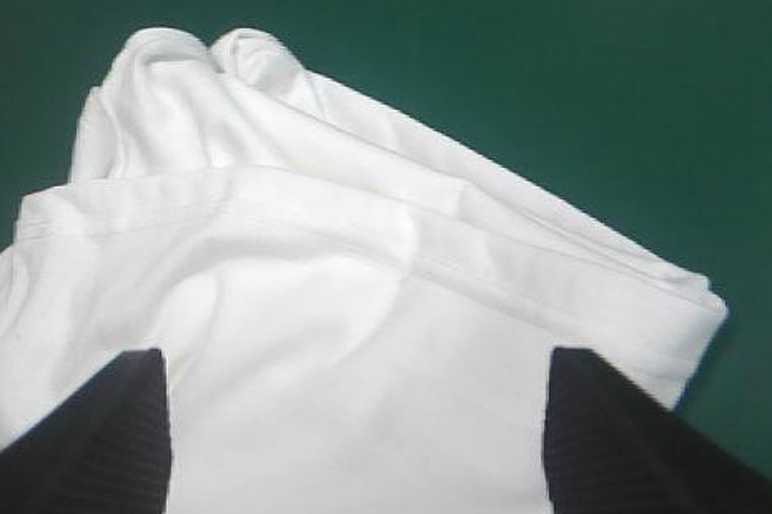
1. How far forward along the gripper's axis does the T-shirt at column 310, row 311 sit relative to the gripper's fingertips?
175 mm
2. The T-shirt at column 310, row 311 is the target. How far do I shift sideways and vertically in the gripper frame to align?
left: 14 mm, down: 81 mm
